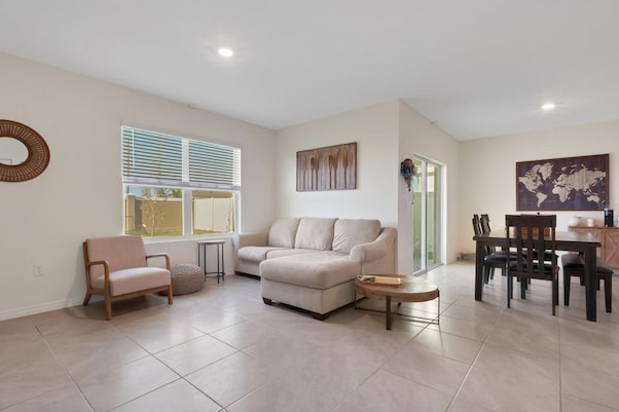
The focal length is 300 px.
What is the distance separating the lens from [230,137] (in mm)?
5017

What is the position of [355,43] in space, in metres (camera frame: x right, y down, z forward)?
(0.43, -1.52, 2.77)

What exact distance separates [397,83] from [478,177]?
12.8 feet

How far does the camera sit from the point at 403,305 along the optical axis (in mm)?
3354

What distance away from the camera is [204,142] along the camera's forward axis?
4.67 m

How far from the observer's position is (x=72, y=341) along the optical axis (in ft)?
7.94

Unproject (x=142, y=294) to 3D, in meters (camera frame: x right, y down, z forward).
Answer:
(-1.80, 0.95, 3.15)

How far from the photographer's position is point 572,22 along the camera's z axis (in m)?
2.47

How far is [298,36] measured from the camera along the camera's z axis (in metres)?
2.65

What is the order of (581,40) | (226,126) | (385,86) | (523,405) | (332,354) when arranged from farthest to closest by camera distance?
(226,126) > (385,86) > (581,40) > (332,354) > (523,405)

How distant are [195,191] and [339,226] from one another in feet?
7.55

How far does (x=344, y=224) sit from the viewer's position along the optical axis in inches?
169

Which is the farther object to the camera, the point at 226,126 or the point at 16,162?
the point at 226,126

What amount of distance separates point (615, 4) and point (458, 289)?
322cm

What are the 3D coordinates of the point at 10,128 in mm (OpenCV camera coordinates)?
(-3018, -779, 2939)

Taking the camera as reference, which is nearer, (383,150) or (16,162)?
(16,162)

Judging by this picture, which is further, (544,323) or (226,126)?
(226,126)

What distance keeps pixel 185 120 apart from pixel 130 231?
1.77 m

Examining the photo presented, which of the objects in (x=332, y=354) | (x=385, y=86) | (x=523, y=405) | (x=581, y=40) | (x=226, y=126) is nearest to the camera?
(x=523, y=405)

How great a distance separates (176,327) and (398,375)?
78.4 inches

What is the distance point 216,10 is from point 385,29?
140 centimetres

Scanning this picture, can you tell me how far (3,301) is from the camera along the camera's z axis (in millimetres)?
2897

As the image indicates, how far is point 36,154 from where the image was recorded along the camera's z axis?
3087 millimetres
